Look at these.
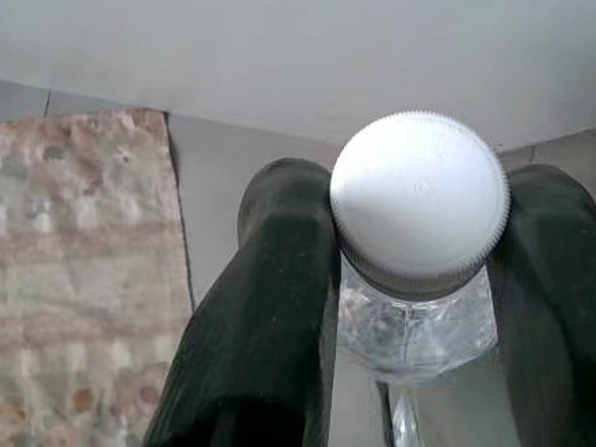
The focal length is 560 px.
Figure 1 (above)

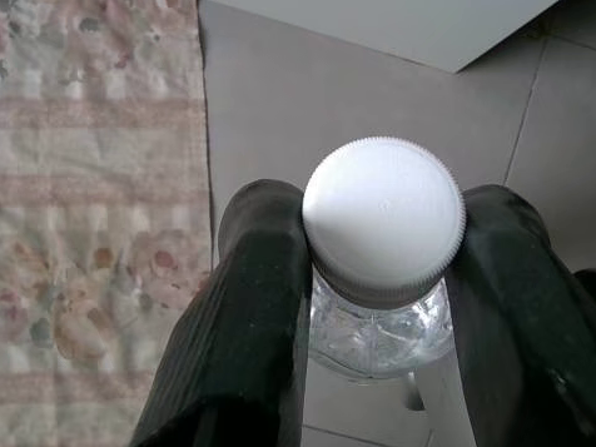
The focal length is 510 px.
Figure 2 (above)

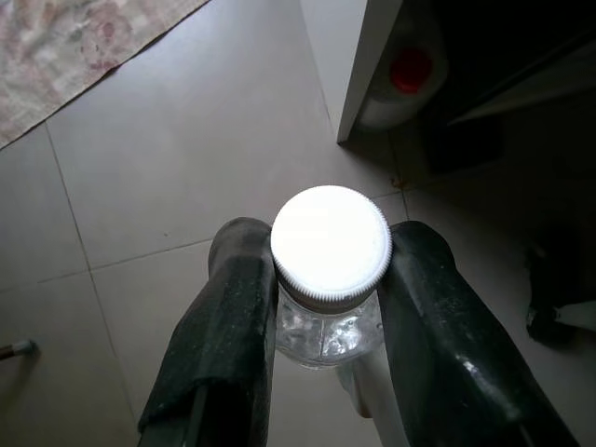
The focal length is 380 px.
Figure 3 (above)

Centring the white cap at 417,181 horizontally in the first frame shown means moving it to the left.
